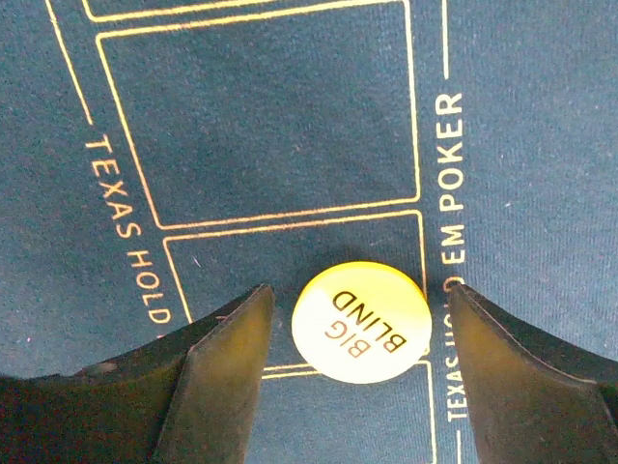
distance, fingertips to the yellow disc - 0.015 meters
